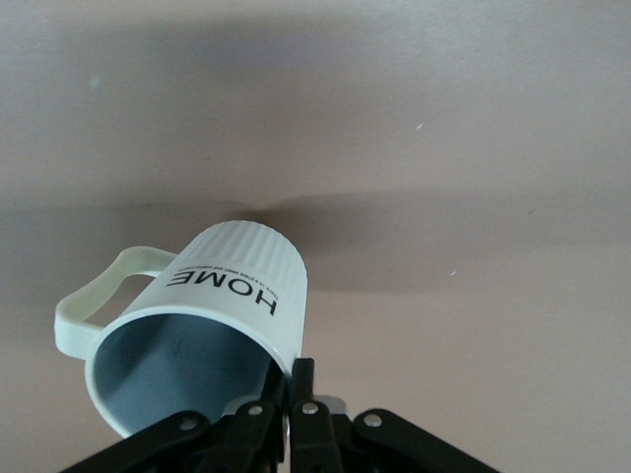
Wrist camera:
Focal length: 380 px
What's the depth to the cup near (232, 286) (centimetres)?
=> Around 15.2 cm.
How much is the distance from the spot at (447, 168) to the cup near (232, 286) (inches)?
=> It's about 6.2 in.
